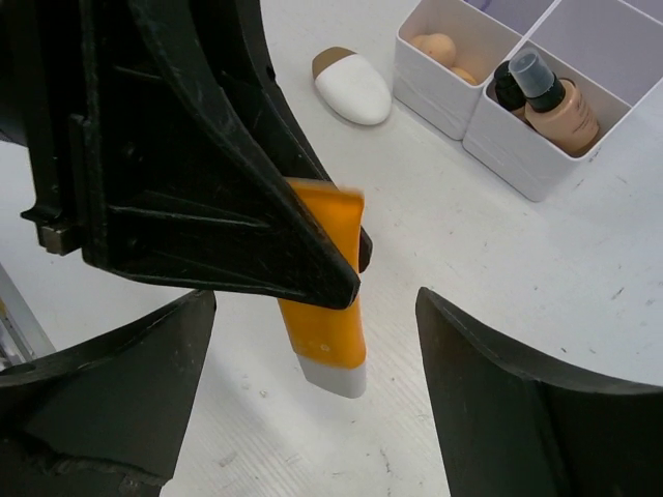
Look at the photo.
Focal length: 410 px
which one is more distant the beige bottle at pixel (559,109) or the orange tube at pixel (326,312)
the beige bottle
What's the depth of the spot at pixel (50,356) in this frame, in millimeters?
86 mm
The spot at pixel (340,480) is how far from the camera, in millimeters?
287 mm
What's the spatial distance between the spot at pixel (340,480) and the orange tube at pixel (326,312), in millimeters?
199 mm
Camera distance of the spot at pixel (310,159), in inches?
5.9 in
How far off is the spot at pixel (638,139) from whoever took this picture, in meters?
0.380 m
